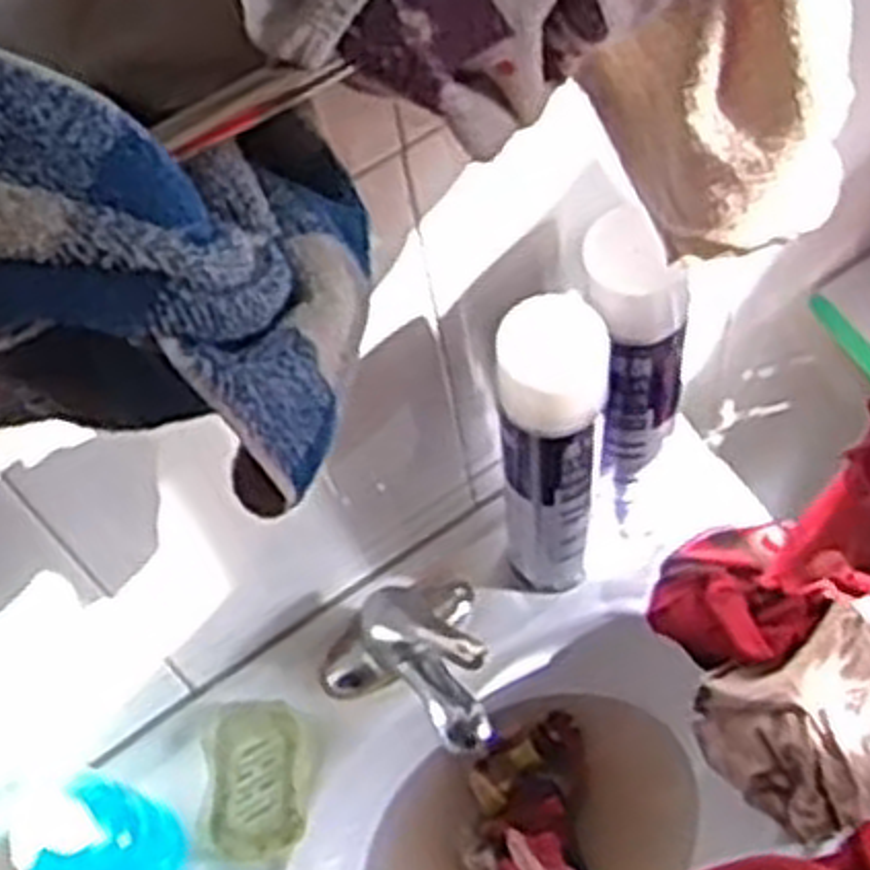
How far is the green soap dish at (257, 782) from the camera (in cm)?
102.8
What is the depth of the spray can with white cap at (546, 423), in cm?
92.3
